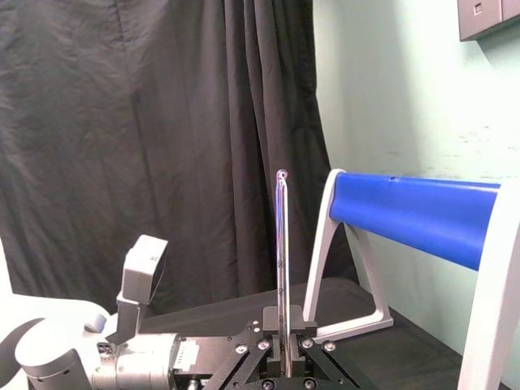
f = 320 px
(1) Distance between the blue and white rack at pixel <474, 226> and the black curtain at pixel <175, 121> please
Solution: 106.2cm.
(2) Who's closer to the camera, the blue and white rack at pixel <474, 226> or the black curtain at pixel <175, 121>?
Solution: The blue and white rack.
